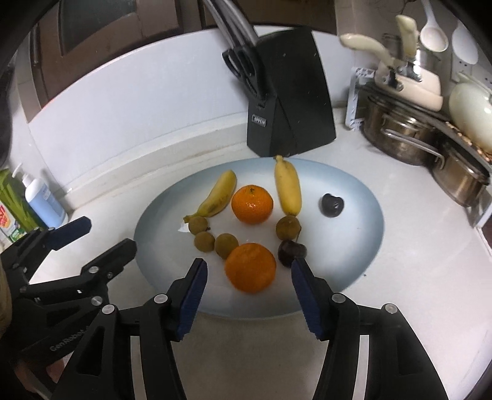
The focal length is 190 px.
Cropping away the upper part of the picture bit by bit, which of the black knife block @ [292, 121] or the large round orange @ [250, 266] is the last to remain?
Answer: the large round orange
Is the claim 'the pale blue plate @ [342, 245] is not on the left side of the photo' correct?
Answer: yes
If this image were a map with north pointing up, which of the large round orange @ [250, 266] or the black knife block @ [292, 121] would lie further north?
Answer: the black knife block
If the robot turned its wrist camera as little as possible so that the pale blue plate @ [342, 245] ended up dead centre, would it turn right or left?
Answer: right
